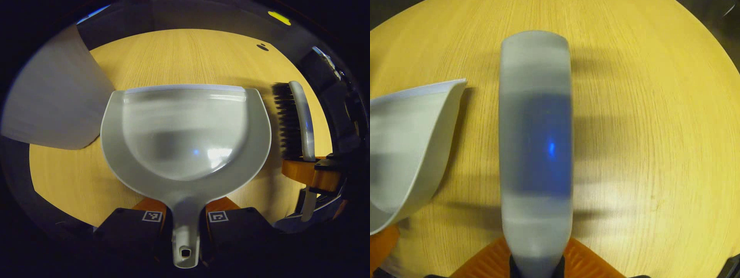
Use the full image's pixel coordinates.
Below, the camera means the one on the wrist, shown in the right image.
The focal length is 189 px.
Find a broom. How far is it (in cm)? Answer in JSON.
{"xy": [536, 145], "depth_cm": 8.0}
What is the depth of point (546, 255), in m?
0.08
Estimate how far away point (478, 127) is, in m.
0.17
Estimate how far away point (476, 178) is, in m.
0.17
